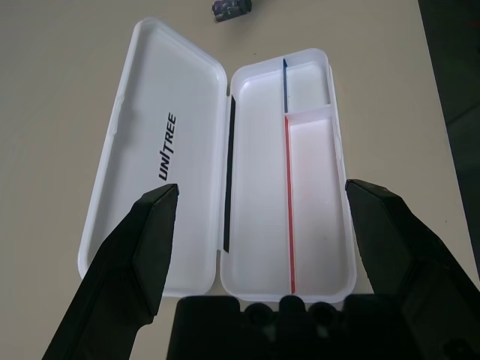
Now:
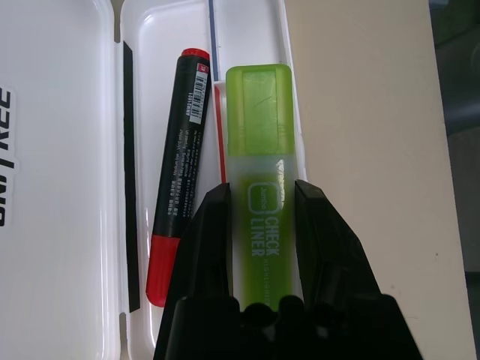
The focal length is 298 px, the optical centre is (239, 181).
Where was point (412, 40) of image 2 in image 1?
[421, 86]
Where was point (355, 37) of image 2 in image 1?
[380, 86]
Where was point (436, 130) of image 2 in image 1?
[440, 140]
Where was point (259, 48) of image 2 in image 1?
[315, 96]
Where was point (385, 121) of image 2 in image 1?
[402, 136]
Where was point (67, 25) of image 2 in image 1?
[203, 86]
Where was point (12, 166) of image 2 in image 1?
[172, 152]
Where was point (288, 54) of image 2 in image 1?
[334, 98]
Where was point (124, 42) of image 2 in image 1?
[232, 95]
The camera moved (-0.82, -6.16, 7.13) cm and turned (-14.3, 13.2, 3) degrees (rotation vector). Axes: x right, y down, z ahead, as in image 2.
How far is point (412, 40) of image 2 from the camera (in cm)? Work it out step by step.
Match in image 1: (421, 86)
Lens distortion: small
With the camera's turn undone = (421, 86) rotated by (14.3, -13.2, -3) degrees = (345, 3)
Shift in x = 345 - 412 = -67 px
Pixels from centre = 345 - 239 = 106 px
Depth = (focal length × move right - pixels from centre × move ahead) / shift = (298 × (-0.82) - 106 × 7.13) / (-67) = (-244.36 - 755.78) / (-67) = -1000.14 / (-67) = 14.9 cm
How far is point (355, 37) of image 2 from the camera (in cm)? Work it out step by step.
Match in image 1: (380, 86)
Lens distortion: small
With the camera's turn undone = (380, 86) rotated by (14.3, -13.2, -3) degrees = (307, 1)
Shift in x = 307 - 355 = -48 px
Pixels from centre = 307 - 239 = 68 px
Depth = (focal length × move right - pixels from centre × move ahead) / shift = (298 × (-0.82) - 68 × 7.13) / (-48) = (-244.36 - 484.84) / (-48) = -729.2 / (-48) = 15.2 cm
